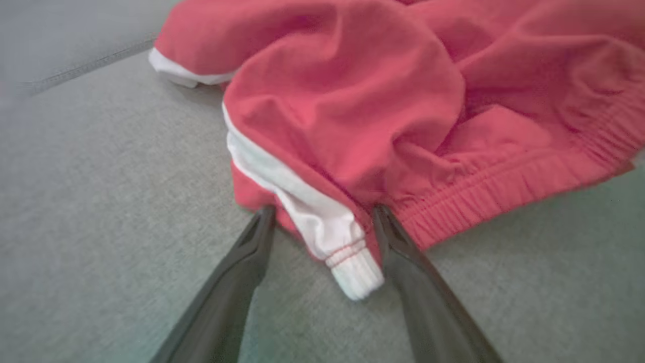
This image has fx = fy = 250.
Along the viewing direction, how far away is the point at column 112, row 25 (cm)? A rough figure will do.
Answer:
38 centimeters
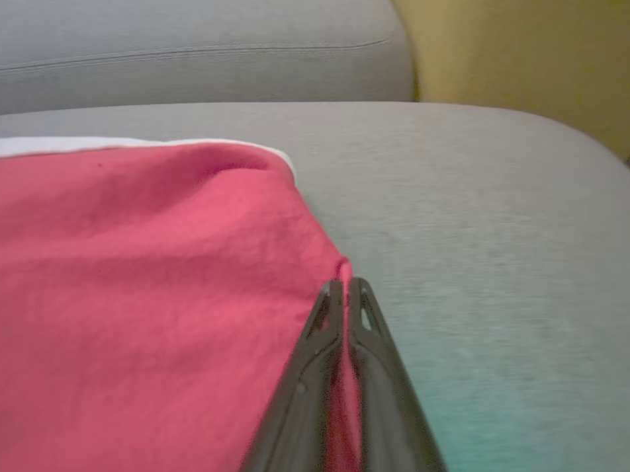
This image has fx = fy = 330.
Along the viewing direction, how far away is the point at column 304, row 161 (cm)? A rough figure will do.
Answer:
20 centimeters
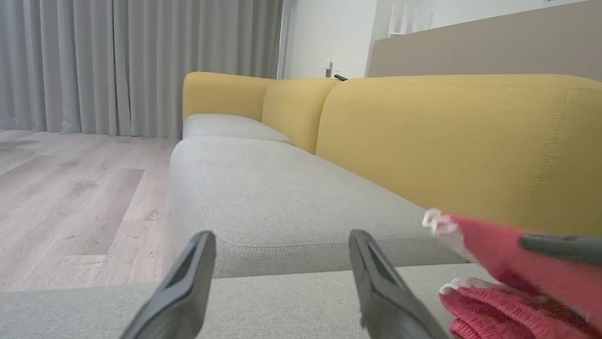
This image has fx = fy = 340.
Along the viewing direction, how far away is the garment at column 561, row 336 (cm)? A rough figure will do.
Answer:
23 centimeters
